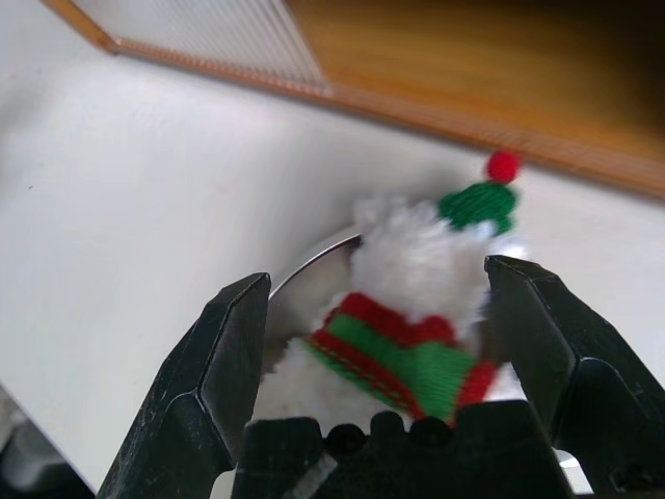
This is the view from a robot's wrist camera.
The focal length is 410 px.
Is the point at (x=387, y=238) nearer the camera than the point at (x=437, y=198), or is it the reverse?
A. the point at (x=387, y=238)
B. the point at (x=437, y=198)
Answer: A. the point at (x=387, y=238)
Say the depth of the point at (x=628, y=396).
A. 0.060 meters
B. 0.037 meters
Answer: A. 0.060 meters
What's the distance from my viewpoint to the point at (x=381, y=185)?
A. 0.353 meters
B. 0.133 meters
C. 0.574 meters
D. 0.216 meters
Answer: D. 0.216 meters
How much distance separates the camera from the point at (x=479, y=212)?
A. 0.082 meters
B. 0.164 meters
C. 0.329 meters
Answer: B. 0.164 meters
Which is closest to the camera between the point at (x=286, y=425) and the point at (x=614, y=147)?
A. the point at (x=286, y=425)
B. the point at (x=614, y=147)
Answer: A. the point at (x=286, y=425)
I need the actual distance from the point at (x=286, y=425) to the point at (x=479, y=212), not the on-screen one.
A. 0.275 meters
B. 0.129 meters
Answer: B. 0.129 meters
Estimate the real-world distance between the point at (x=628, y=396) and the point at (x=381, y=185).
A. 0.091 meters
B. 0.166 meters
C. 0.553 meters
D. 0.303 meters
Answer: B. 0.166 meters
